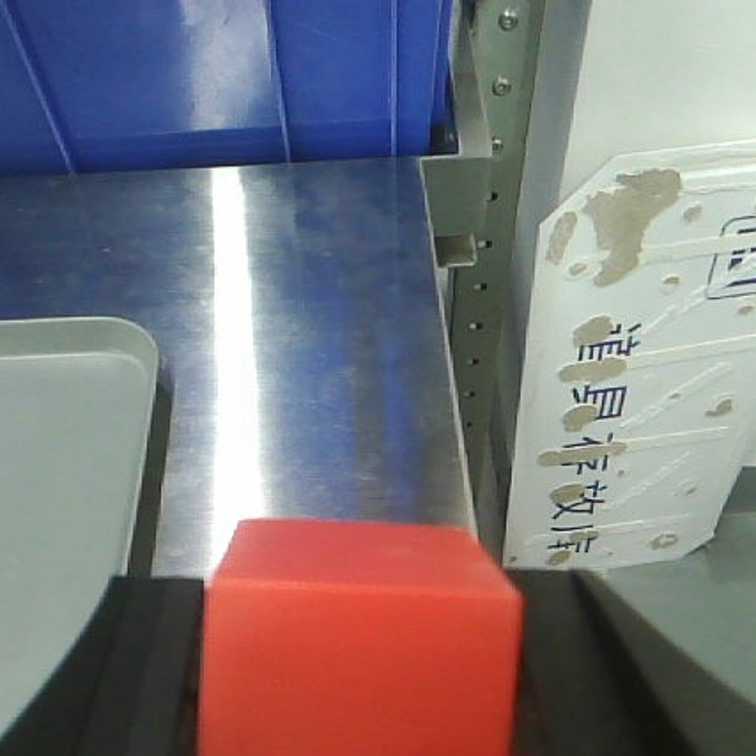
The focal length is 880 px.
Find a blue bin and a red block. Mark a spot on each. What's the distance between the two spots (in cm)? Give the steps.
Blue bin: pixel (4, 87), depth ~ 49.7 cm
Red block: pixel (362, 638), depth ~ 8.4 cm
Difference in the image plane ~ 27.7 cm
Depth difference = 49.7 - 8.4 = 41.3 cm
Straight-line distance = sqrt(difference in the image plane**2 + depth difference**2) = sqrt(27.7**2 + 41.3**2) = 49.7 cm
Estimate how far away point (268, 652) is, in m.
0.084
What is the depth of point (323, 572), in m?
0.089
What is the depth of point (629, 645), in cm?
8.7
